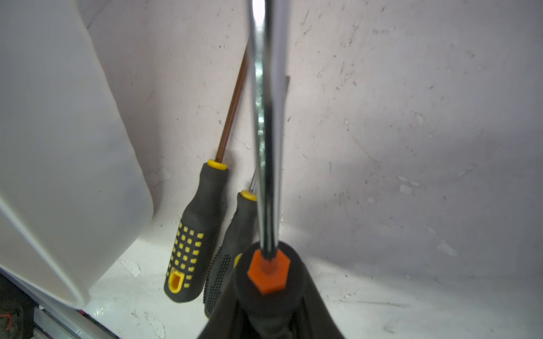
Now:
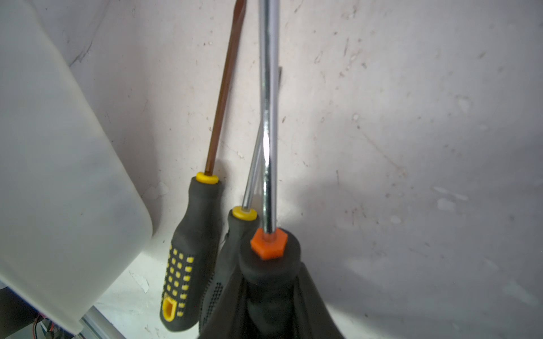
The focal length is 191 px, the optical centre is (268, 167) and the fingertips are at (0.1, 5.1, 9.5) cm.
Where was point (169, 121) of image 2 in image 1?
[177, 111]
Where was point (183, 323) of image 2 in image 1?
[189, 294]
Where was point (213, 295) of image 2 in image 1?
[222, 265]
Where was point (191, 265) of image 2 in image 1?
[201, 241]
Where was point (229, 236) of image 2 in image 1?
[237, 214]
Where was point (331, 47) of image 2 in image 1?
[330, 66]
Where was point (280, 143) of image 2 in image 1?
[285, 139]
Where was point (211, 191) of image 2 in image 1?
[221, 176]
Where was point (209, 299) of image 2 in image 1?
[217, 268]
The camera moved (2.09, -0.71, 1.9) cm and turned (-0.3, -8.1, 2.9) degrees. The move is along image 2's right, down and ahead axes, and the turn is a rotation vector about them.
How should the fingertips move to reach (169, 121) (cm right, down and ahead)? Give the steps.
Match in image 1: (177, 111)
Lens distortion: small
Without the rotation = (177, 111) rotated by (0.3, 8.1, -2.9) degrees = (206, 117)
Parallax in x = 206 − 169 = 37 px
Pixels from centre = 206 − 268 = -62 px
Depth = (focal length × move right − pixels from centre × move ahead) / parallax = (191 × 2.09 − (-62) × 1.9) / 37 = (399.19 − (-117.8)) / 37 = 516.99 / 37 = 14.0 cm
Right of the camera ≈ -7.3 cm
Down from the camera ≈ -3.1 cm
Offset = (right, down, depth) − fingertips = (-7.3, -3.1, 14.0) − (0.1, 5.1, 9.5) = (-7.4, -8.2, 4.5) cm
Is that point where the fingertips would close? no
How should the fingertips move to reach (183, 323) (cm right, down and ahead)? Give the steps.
Match in image 1: (189, 294)
Lens distortion: small
Without the rotation = (189, 294) rotated by (0.3, 8.1, -2.9) degrees = (225, 290)
Parallax in x = 225 − 183 = 42 px
Pixels from centre = 225 − 268 = -43 px
Depth = (focal length × move right − pixels from centre × move ahead) / parallax = (191 × 2.09 − (-43) × 1.9) / 42 = (399.19 − (-81.7)) / 42 = 480.89 / 42 = 11.4 cm
Right of the camera ≈ -5.1 cm
Down from the camera ≈ 8.8 cm
Offset = (right, down, depth) − fingertips = (-5.1, 8.8, 11.4) − (0.1, 5.1, 9.5) = (-5.2, 3.7, 1.9) cm
Is that point where the fingertips would close? no
